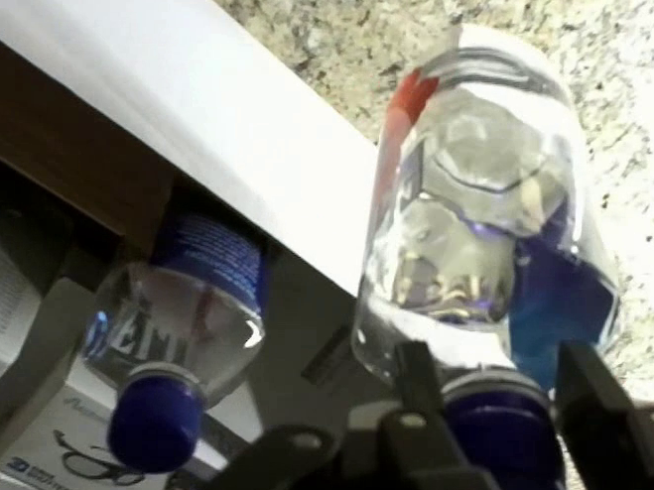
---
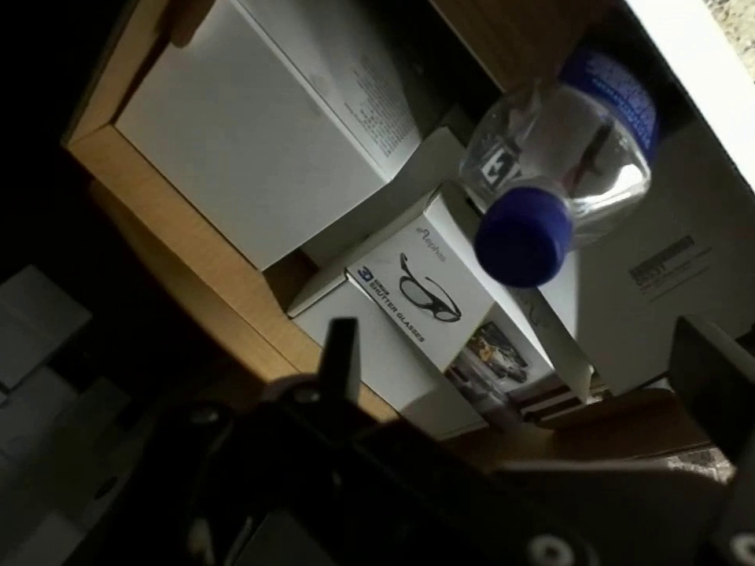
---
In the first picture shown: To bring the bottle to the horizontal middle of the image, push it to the right.
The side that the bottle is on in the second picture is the right.
